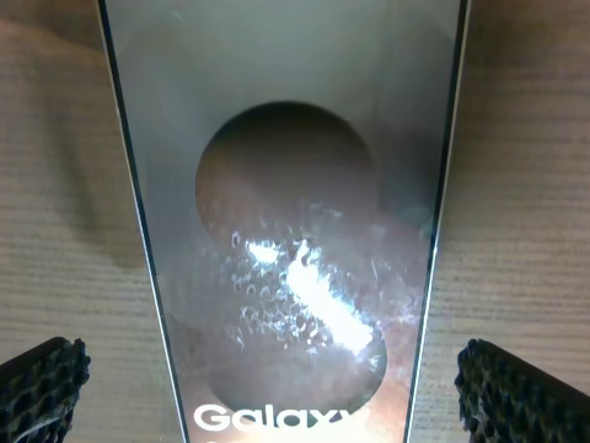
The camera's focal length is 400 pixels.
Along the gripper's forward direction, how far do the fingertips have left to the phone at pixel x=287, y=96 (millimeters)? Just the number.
23

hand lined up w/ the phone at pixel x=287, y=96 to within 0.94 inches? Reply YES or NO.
NO

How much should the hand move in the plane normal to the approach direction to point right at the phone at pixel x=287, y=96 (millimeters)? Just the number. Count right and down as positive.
(4, -58)

